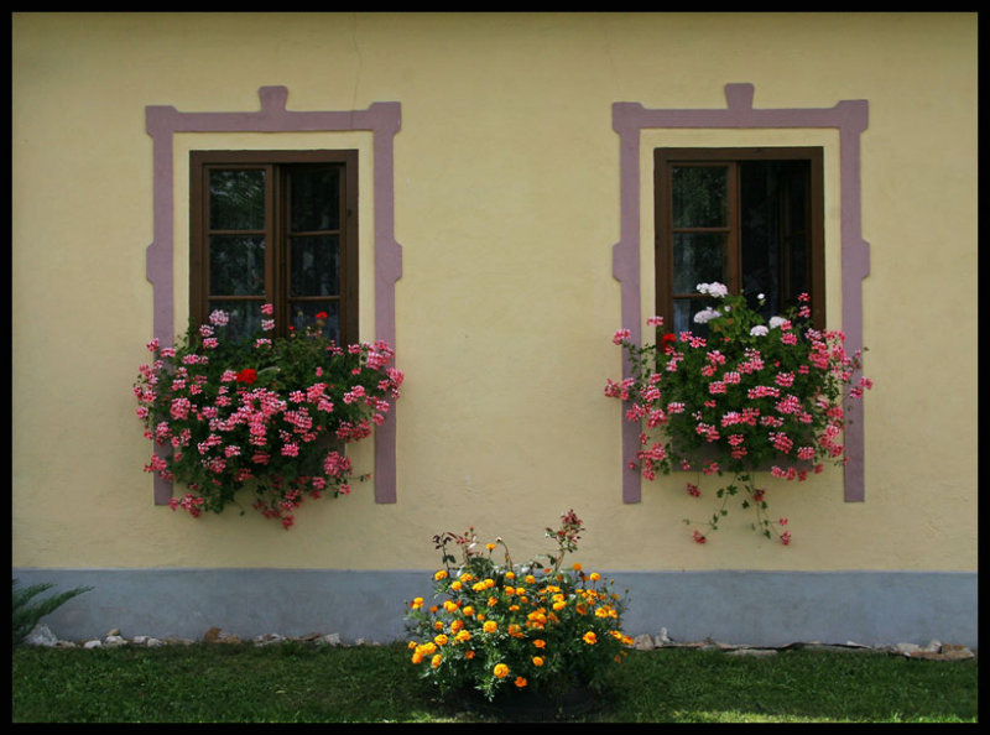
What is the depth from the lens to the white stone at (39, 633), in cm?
572.3
